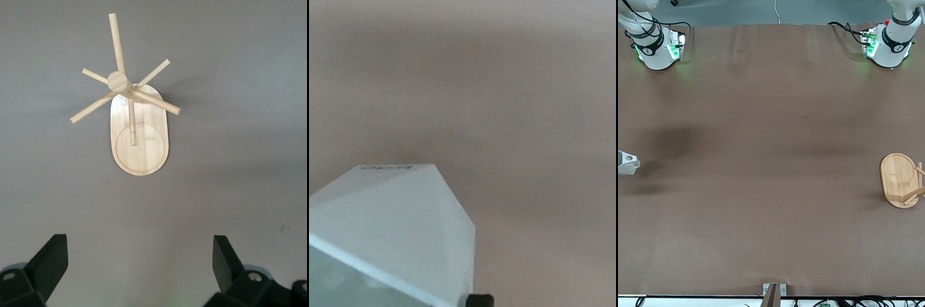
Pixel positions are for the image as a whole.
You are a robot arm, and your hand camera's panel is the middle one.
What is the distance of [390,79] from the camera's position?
0.314 meters

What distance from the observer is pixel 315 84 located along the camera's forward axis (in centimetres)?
32.5

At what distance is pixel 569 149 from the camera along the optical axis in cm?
30.3

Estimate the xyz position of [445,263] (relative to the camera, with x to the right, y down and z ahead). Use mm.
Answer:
(-5, 32, 159)

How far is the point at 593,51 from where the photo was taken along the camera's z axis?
0.285 m

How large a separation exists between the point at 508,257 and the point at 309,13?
0.188 m

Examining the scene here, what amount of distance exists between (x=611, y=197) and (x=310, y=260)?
17.3 centimetres

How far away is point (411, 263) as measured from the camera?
148mm

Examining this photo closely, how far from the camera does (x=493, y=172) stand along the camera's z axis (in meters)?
0.317

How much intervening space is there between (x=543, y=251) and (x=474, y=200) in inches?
2.05

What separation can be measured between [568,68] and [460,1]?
0.070 meters

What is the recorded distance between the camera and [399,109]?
0.318 meters

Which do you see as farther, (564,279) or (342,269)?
(564,279)

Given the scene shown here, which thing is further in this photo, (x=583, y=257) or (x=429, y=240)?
(x=583, y=257)

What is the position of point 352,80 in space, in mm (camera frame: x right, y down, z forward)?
(-65, -44, 320)

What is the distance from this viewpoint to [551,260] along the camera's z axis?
12.76 inches

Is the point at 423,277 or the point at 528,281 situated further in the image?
the point at 528,281
